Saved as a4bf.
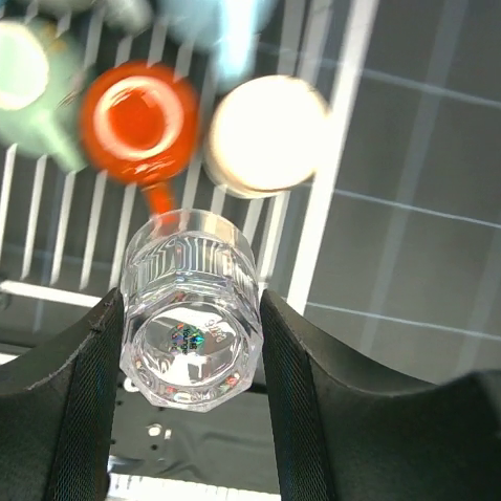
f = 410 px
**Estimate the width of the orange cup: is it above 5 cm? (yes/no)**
Yes.

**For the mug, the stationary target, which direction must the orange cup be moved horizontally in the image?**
left

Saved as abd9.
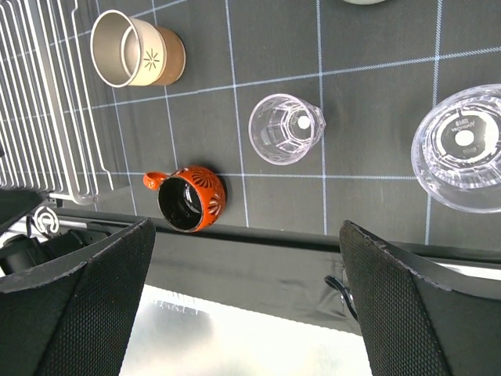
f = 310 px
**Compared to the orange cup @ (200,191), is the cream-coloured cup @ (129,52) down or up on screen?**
up

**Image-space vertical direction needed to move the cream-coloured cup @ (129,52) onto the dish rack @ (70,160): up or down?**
down

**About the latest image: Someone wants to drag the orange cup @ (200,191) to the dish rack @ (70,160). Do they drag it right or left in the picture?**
left

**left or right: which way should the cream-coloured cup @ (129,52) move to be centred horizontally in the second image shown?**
right

